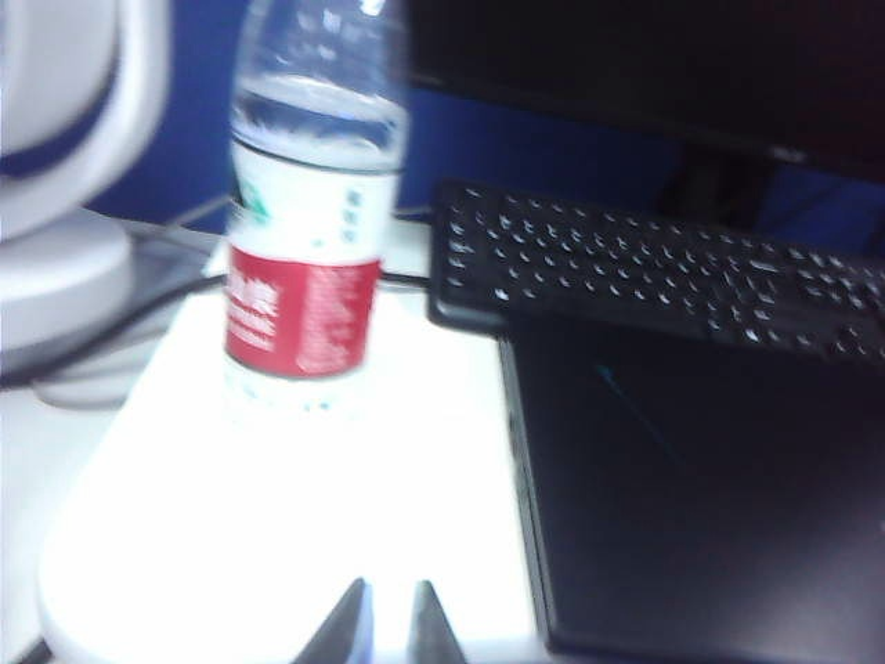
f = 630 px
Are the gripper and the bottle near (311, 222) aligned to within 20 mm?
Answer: no
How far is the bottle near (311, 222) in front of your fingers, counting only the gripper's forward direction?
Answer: 0.158 m
